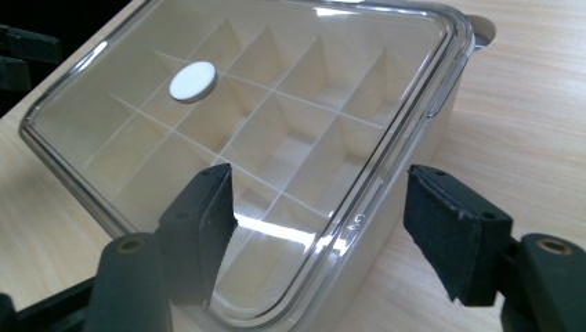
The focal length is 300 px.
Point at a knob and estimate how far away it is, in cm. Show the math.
Location: (192, 82)
Endpoints: (176, 99), (211, 64)
Size in pixels = √((211 - 176)² + (99 - 64)²) = 49 px
Physical size ≈ 3.4 cm
Depth = focal length · physical size / size in pixels = 300 · 3.4 / 49 = 20.8 cm
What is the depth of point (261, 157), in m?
0.237
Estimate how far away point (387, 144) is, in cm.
13.4
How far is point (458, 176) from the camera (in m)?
0.197
